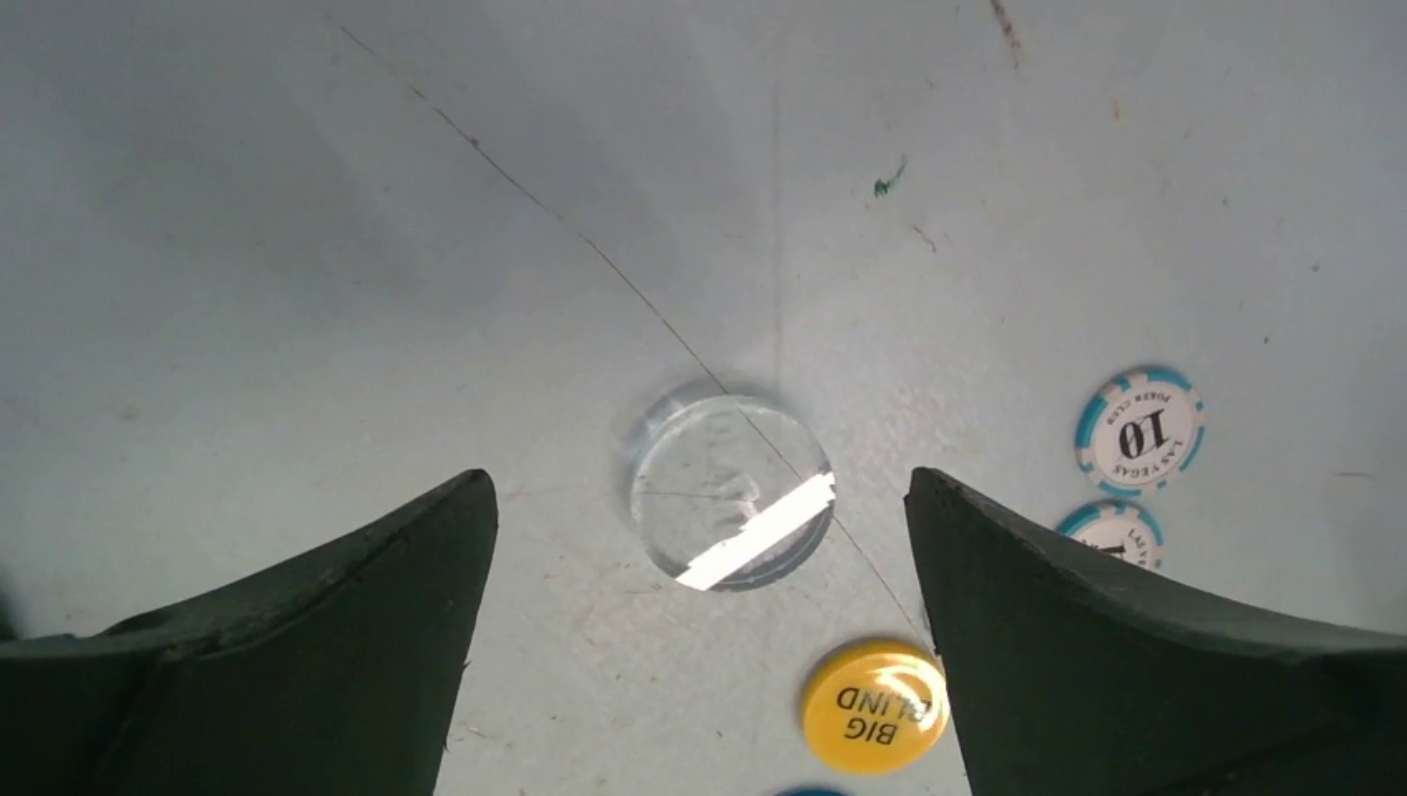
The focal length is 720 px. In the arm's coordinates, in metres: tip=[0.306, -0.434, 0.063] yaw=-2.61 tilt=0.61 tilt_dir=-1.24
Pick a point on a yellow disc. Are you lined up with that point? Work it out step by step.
Yellow disc: at (876, 689)
Where the gripper would land, going straight down: (677, 415)
Offset right in the image ~ 0.062 m
Offset up in the image ~ -0.094 m
Image right, in the arm's axes = (cos(yaw), sin(yaw)) = (cos(-2.61), sin(-2.61)) = (-0.862, -0.507)
Image up, in the arm's axes = (-sin(yaw), cos(yaw)) = (0.507, -0.862)
Move = offset right * image right + offset up * image up = 0.062 * (-0.862, -0.507) + (-0.094) * (0.507, -0.862) = (-0.101, 0.050) m
New position = tip + move = (0.306, -0.434) + (-0.101, 0.050) = (0.205, -0.384) m
Length of the move = sqrt((-0.101)**2 + 0.050**2) = 0.113 m
Lined up (within 0.02 m)? 0.113 >= 0.02, so no
